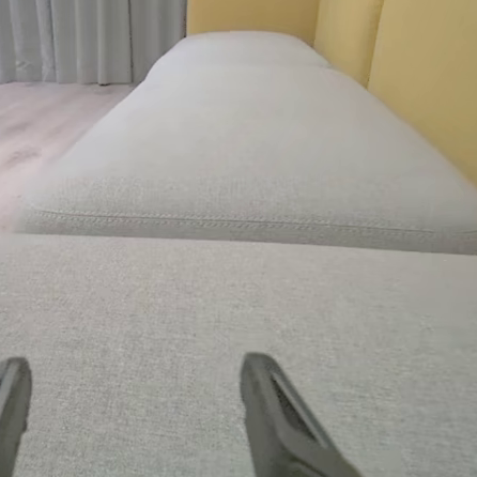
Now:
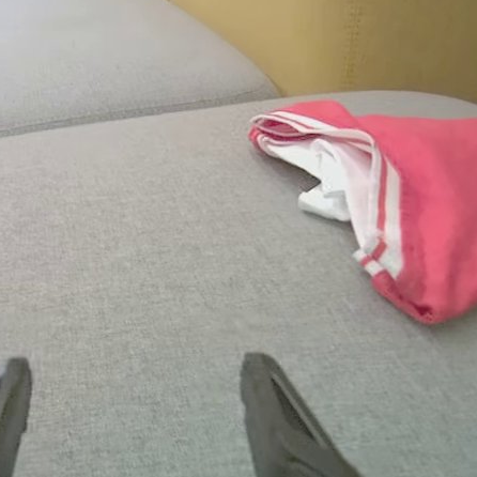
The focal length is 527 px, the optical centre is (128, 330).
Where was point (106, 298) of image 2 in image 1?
out of view
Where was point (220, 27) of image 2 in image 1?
[433, 136]
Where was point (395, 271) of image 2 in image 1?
out of view
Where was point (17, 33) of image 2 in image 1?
[216, 109]
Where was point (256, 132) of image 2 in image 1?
out of view
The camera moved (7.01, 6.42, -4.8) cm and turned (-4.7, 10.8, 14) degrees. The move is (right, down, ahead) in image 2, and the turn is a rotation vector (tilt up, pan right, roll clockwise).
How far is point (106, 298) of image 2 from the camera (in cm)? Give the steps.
Match in image 1: out of view, so can't triangulate
Depth by eye ~ 23.0 cm
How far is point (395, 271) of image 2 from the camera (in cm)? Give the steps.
Match in image 1: out of view, so can't triangulate
Depth by eye ~ 20.0 cm
